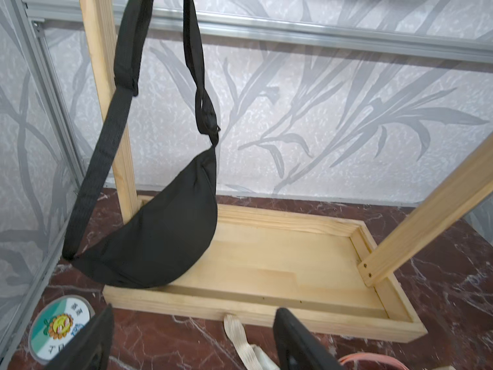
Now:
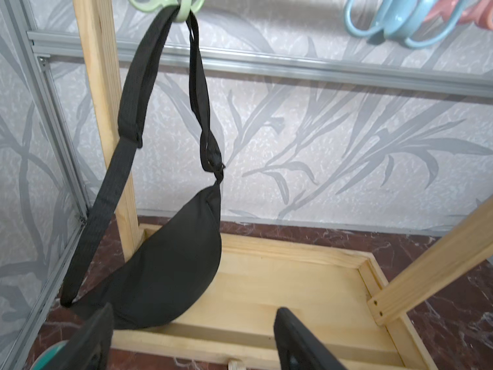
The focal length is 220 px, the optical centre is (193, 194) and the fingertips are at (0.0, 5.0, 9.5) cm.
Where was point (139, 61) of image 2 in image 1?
[133, 5]
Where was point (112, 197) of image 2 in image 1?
[109, 148]
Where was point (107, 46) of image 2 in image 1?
out of view
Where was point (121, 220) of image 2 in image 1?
[119, 180]
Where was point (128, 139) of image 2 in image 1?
[124, 88]
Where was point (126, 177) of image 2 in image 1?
[123, 129]
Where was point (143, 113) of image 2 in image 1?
[138, 60]
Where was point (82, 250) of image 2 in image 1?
[82, 202]
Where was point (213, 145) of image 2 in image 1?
[208, 106]
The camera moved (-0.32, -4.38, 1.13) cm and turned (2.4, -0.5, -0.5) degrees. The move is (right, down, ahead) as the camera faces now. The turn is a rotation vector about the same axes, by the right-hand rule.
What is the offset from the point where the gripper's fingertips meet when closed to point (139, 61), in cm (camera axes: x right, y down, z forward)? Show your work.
Match in image 1: (133, 5)
Lens distortion: small
Without the rotation = (133, 5) rotated by (-2.4, 0.5, 0.5) degrees = (139, 20)
Parallax in y = 20 - 61 = -41 px
Pixels from centre = 20 - 194 = -174 px
Depth = (focal length * move down - pixels from centre * move ahead) / parallax = (220 * (-4.38) - (-174) * 1.13) / (-41) = (-963.6 - (-196.62)) / (-41) = -766.98 / (-41) = 18.7 cm
Right of the camera: about -4.6 cm
Down from the camera: about -10.7 cm
Offset = (right, down, depth) - fingertips = (-4.6, -10.7, 18.7) - (0.0, 5.0, 9.5) = (-4.6, -15.7, 9.2) cm
Between the fingers? no
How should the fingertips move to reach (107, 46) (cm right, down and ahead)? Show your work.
Match in image 1: out of view, so can't triangulate
Depth: about 21.2 cm
Right of the camera: about -8.3 cm
Down from the camera: about -13.5 cm
Offset = (right, down, depth) - fingertips = (-8.3, -13.5, 21.2) - (0.0, 5.0, 9.5) = (-8.3, -18.5, 11.7) cm
Between the fingers? no
